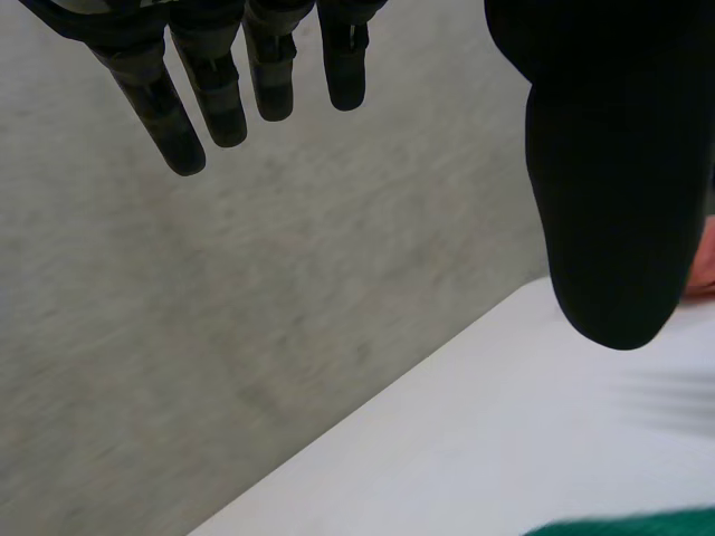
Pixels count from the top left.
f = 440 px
- distance camera to the surface at [379, 146]: 30.9 inches
- camera depth of the surface at [493, 124]: 37.5 inches
- d(the surface at [493, 124], the surface at [334, 494]): 31.6 inches
- estimated 3D distance, the surface at [693, 355] to the surface at [381, 54]: 27.0 inches
- camera-to-surface at [693, 355] distance: 17.0 inches
- dist the surface at [63, 314] to the surface at [379, 146]: 21.5 inches
